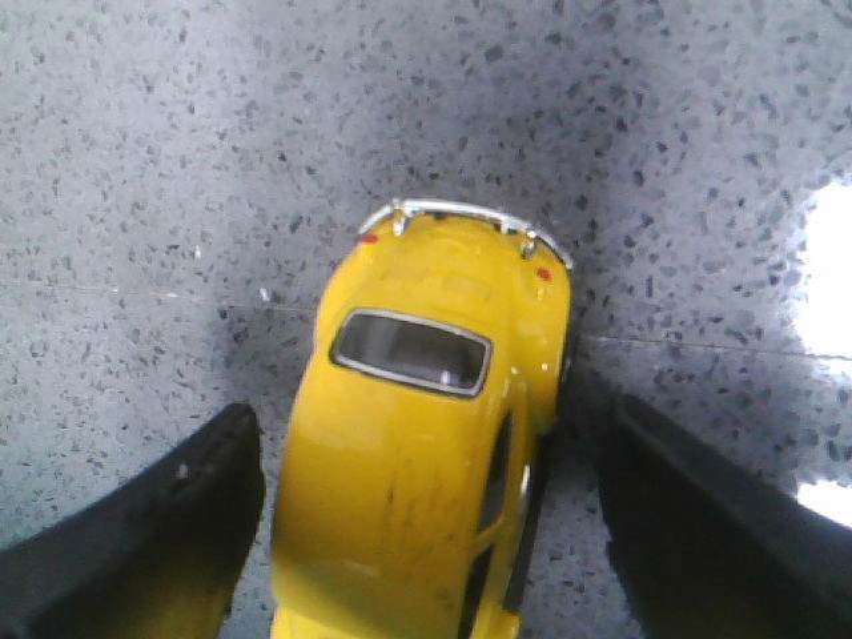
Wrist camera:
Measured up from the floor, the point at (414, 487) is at 4.0 centimeters.
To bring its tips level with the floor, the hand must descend 1.9 centimeters.
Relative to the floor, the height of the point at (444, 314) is 3.1 centimeters.
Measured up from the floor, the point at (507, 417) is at 2.9 centimeters.
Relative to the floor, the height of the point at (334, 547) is 4.3 centimeters.
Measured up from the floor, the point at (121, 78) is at 0.0 centimeters.
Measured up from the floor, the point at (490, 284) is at 2.4 centimeters.
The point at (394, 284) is 2.9 centimeters above the floor.
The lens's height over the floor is 12.4 centimeters.
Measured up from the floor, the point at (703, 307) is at 0.0 centimeters.
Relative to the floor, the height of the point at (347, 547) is 4.2 centimeters.
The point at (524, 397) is 2.3 centimeters above the floor.
